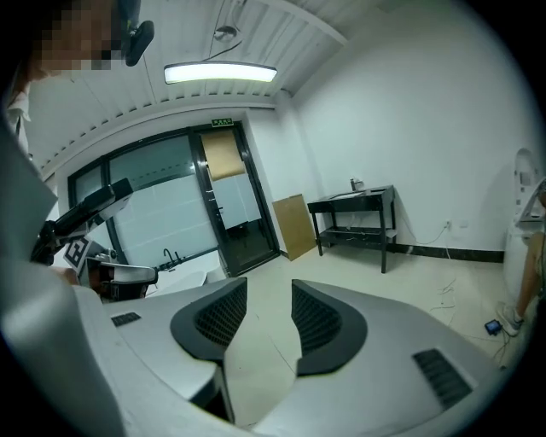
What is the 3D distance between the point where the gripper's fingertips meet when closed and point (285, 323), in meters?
1.189

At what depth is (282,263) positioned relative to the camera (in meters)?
2.003

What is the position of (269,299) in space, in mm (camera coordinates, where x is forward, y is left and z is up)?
(1278, 9, -899)

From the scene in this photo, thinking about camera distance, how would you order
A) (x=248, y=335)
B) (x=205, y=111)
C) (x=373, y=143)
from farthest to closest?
1. (x=205, y=111)
2. (x=373, y=143)
3. (x=248, y=335)

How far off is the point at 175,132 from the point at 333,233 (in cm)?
289.4

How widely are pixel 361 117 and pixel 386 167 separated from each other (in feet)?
2.103

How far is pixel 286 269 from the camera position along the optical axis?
5.880 ft

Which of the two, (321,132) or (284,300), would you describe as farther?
(321,132)

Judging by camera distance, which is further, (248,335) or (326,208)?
(326,208)

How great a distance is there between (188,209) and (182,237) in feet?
1.412

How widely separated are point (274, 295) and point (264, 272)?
57.6 centimetres

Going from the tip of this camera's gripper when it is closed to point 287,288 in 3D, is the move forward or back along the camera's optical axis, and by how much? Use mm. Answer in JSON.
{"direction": "forward", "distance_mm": 1261}

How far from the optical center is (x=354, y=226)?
167.5 centimetres

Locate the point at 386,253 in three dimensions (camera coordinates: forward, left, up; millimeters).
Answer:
(1275, -1485, -454)

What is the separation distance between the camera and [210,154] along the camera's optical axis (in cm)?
184.3

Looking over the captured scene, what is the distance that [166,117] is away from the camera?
1.271 metres

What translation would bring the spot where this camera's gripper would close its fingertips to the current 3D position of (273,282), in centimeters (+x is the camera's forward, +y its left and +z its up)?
(147.3, -5.1, -79.3)

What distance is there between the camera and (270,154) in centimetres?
193.8

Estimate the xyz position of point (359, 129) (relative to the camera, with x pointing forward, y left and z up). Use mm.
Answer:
(1152, -1047, 1031)

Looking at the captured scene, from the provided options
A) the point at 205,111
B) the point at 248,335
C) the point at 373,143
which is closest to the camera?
the point at 248,335

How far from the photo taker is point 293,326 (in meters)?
0.866

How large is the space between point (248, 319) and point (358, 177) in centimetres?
204.4

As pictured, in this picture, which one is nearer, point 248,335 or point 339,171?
point 248,335

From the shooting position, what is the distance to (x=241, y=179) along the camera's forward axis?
207.9 centimetres

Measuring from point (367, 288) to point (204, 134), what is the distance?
2991 millimetres

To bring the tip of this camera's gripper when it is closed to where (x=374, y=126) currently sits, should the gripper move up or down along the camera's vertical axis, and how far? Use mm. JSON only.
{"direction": "up", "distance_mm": 1041}

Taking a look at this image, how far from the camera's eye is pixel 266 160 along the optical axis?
6.258ft
